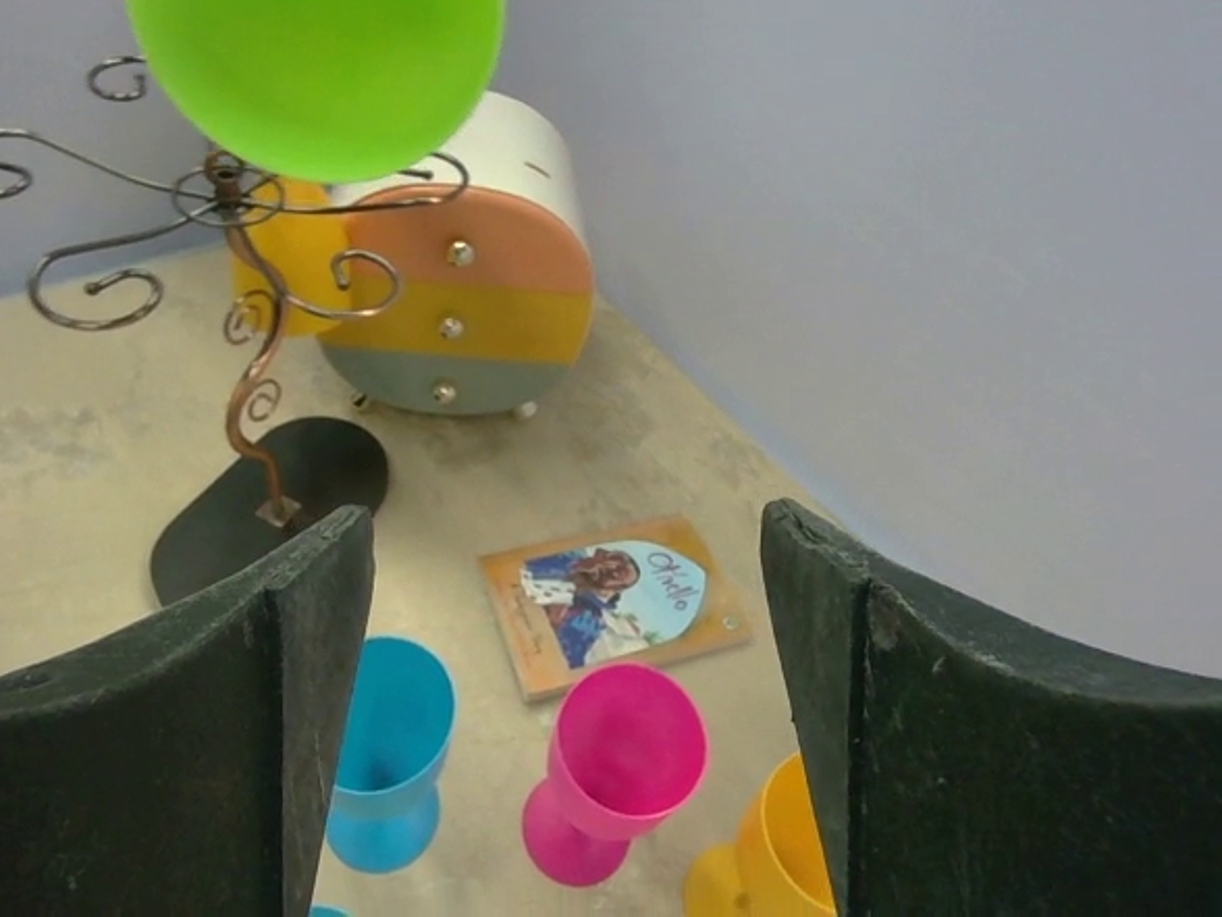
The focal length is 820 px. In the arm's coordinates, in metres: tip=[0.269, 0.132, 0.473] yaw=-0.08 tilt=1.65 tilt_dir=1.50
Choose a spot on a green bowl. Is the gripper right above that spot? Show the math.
Green bowl: at (329, 48)
Where the gripper would land: below the picture
Error right in the picture ≈ -0.063 m
Error up in the picture ≈ 0.106 m
Picture right, in the arm's axes = (cos(yaw), sin(yaw)) = (cos(-0.08), sin(-0.08)) = (0.997, -0.080)
Picture up, in the arm's axes = (-sin(yaw), cos(yaw)) = (0.080, 0.997)
Move = error right × picture right + error up × picture up = -0.063 × (0.997, -0.080) + 0.106 × (0.080, 0.997) = (-0.054, 0.111) m
Target = tip + move = (0.269, 0.132) + (-0.054, 0.111) = (0.215, 0.243) m
Length of the move = √((-0.054)² + 0.111²) = 0.123 m
Lined up (within 0.02 m)? 0.123 ≥ 0.02, so no
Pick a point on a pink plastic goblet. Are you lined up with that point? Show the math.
Pink plastic goblet: at (628, 751)
Where the gripper would land: below the picture
Error right in the picture ≈ 0.100 m
Error up in the picture ≈ 0.105 m
Picture right, in the arm's axes = (cos(yaw), sin(yaw)) = (cos(-0.08), sin(-0.08)) = (0.997, -0.080)
Picture up, in the arm's axes = (-sin(yaw), cos(yaw)) = (0.080, 0.997)
Move = error right × picture right + error up × picture up = 0.100 × (0.997, -0.080) + 0.105 × (0.080, 0.997) = (0.108, 0.097) m
Target = tip + move = (0.269, 0.132) + (0.108, 0.097) = (0.377, 0.229) m
Length of the move = √(0.108² + 0.097²) = 0.145 m
Lined up (within 0.02 m)? 0.145 ≥ 0.02, so no
